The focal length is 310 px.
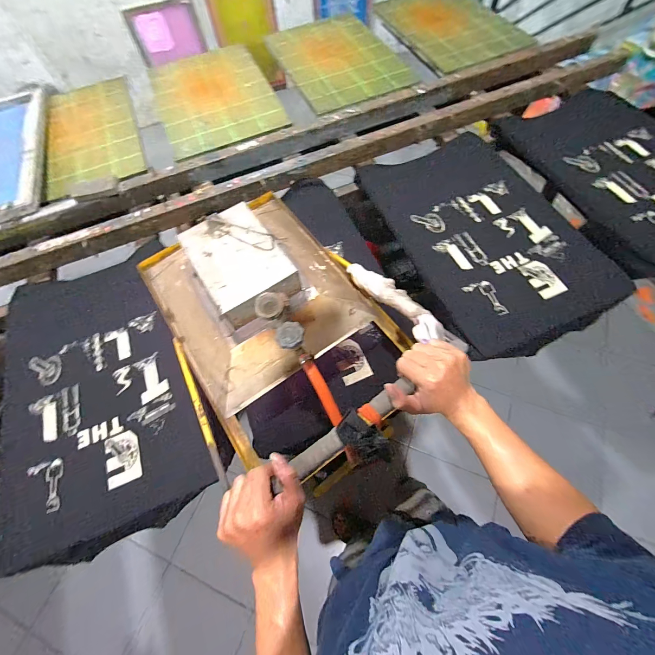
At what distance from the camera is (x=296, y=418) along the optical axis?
2.006ft

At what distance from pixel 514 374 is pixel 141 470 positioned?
168.6cm

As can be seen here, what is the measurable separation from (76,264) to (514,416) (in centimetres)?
210.2

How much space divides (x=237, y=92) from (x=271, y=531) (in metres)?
1.363

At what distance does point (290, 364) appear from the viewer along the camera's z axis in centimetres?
60.2

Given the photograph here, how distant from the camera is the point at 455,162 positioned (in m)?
0.883

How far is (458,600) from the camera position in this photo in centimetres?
27.9

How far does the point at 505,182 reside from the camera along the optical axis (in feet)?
2.741

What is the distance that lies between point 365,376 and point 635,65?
193.5 centimetres

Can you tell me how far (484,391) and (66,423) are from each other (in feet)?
6.253

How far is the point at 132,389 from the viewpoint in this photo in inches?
25.98

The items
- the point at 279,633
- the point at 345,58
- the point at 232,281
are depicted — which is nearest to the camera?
the point at 279,633

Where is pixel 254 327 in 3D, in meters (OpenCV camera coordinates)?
(-0.136, -0.001, 0.571)

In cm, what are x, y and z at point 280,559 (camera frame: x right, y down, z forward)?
(-5.4, 26.5, 35.1)

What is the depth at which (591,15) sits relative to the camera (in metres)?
1.484

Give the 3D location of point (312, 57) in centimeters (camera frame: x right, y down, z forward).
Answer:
(-5.9, -105.9, 120.7)

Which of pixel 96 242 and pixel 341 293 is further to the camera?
pixel 96 242

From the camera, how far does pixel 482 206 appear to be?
2.663 ft

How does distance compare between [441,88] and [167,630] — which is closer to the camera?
[441,88]

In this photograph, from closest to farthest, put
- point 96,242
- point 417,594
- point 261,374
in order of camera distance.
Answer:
point 417,594
point 261,374
point 96,242

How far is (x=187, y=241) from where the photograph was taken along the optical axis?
56.9cm

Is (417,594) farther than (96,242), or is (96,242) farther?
(96,242)

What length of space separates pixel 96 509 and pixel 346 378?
1.731ft
